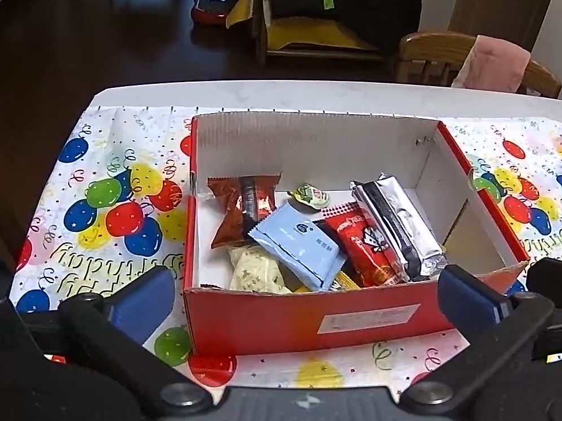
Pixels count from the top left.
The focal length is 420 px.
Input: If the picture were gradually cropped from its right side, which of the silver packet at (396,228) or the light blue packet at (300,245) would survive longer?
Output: the light blue packet
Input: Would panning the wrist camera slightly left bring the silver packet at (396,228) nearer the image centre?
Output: no
